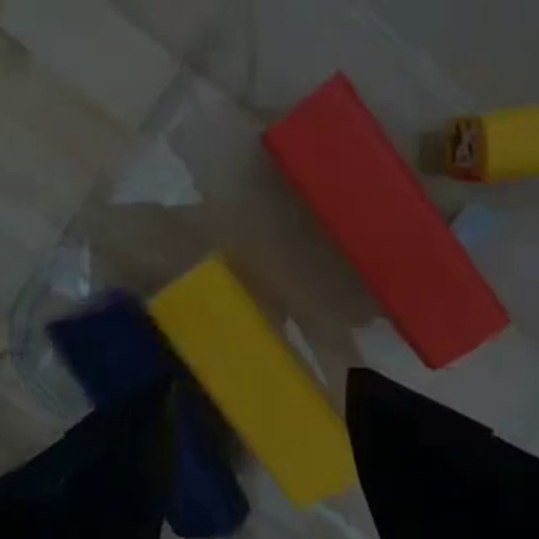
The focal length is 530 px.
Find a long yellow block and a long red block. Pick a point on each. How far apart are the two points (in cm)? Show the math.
Long yellow block: pixel (266, 394), depth ≈ 14.3 cm
Long red block: pixel (349, 174), depth ≈ 12.7 cm
Gap in the image plane ≈ 5.8 cm
Depth gap = 14.3 - 12.7 = 1.6 cm
Total distance = √(gap in the image plane² + depth gap²) = √(5.8² + 1.6²) = 6.0 cm
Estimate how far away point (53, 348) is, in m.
0.163
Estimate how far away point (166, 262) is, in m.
0.153
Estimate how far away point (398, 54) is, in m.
0.134
